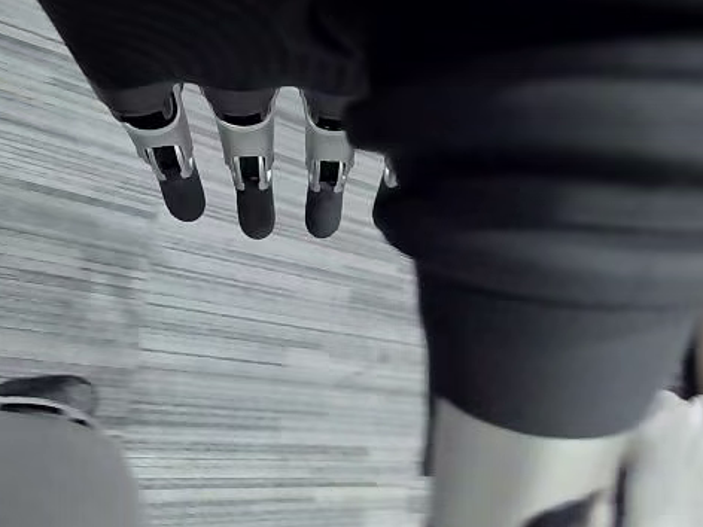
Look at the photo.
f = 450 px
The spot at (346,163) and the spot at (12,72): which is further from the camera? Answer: the spot at (12,72)
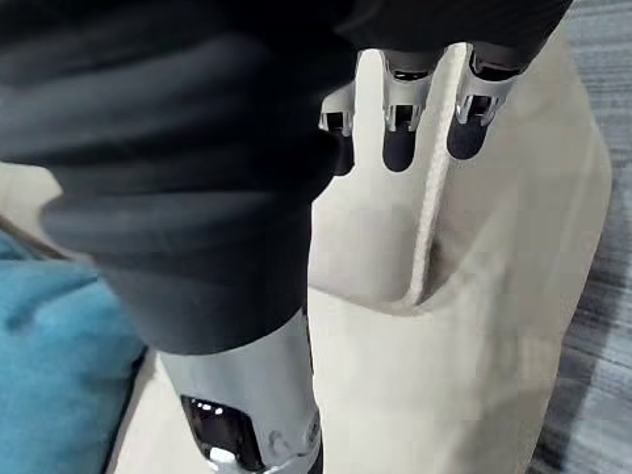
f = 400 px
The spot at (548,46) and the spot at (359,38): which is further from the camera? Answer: the spot at (548,46)
